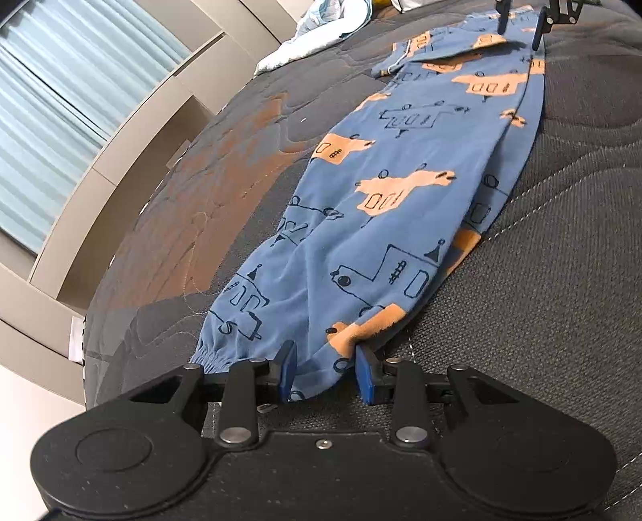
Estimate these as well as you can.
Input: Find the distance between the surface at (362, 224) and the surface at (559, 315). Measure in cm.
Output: 14.5 cm
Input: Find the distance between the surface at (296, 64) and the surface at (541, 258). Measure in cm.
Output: 95.7 cm
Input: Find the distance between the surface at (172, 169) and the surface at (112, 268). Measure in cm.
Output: 45.3 cm
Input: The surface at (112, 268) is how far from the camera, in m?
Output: 0.858 m
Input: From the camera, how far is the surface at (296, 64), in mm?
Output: 788 mm
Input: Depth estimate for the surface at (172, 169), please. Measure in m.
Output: 1.028 m
